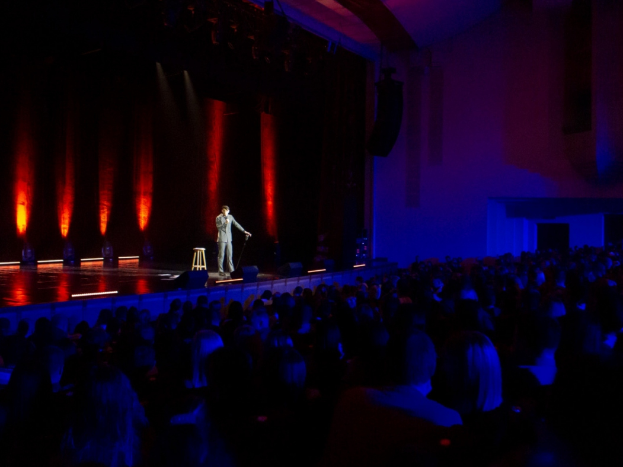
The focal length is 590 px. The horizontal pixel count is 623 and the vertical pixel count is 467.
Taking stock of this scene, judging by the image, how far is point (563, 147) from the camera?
545 inches

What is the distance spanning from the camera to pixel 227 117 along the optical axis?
620 inches

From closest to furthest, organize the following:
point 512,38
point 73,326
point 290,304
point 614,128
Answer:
1. point 290,304
2. point 73,326
3. point 614,128
4. point 512,38

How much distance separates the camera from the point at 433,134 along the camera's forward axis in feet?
51.5

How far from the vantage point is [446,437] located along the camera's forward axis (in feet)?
5.86

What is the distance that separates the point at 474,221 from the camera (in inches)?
598

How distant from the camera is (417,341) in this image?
2.11m

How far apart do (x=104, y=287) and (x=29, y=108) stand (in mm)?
5884

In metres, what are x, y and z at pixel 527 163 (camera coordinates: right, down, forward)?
(5.32, -1.72, 14.47)

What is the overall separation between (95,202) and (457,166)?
9346 mm

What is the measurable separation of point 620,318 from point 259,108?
12138 mm

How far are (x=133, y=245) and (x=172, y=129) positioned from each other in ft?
10.6

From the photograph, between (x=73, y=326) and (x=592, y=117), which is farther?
(x=592, y=117)

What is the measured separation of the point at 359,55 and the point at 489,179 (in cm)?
469

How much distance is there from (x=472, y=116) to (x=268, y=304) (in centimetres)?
1038

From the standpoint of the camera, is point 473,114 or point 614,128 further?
point 473,114

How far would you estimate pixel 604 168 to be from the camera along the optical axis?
1265 centimetres

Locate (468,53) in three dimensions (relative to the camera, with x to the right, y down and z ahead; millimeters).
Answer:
(4086, -4676, 15200)

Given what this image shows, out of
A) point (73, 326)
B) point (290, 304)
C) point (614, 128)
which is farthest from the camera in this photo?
point (614, 128)

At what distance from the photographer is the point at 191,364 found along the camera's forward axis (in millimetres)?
3064

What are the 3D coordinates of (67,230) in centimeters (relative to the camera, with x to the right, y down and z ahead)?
(-592, -8, 1452)

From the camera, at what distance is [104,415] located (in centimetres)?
201

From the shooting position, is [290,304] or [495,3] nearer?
[290,304]
